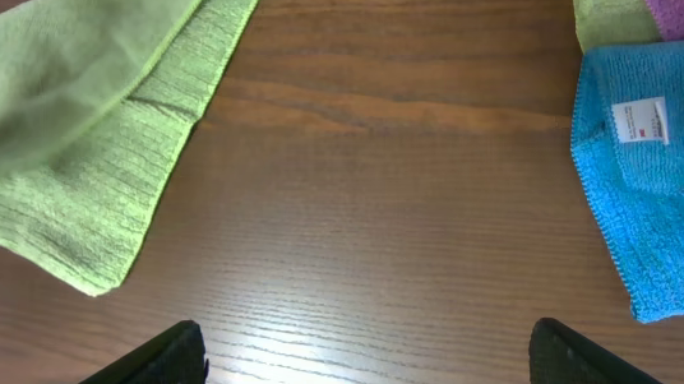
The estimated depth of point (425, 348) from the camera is 25.4 centimeters.
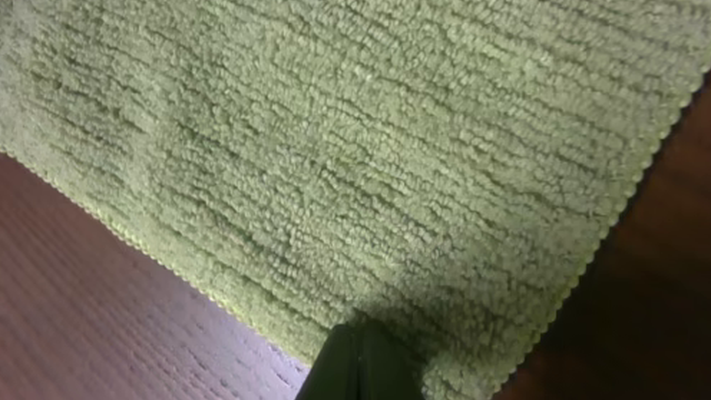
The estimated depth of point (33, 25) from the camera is 12.3 centimeters.
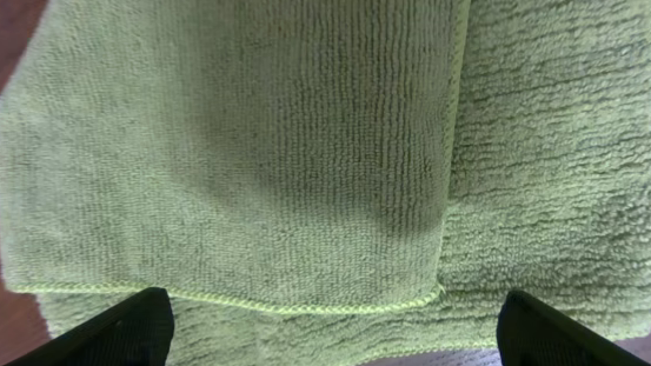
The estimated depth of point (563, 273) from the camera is 12.4 centimeters.
